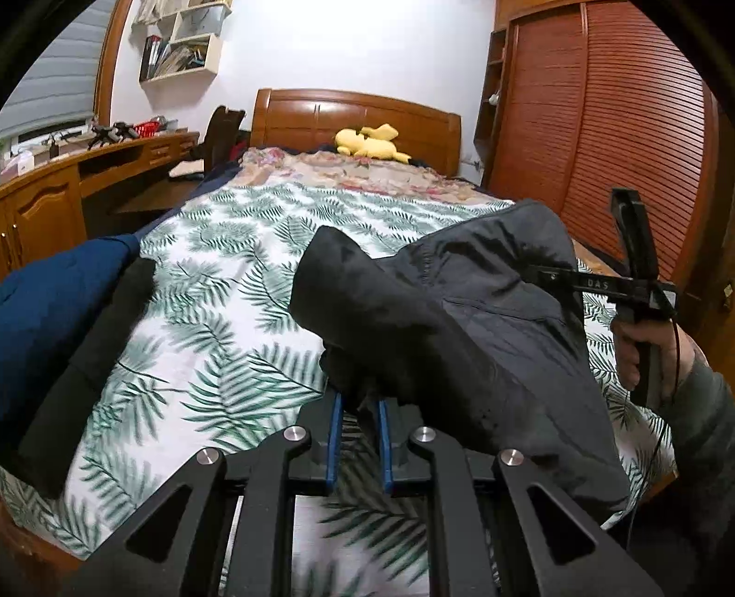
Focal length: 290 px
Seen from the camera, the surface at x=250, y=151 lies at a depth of 1.28m.
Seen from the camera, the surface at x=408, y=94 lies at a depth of 1.51m.
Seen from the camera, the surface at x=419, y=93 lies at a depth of 1.51m.
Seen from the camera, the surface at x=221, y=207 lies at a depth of 0.63m.
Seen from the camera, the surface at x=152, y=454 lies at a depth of 0.13m.
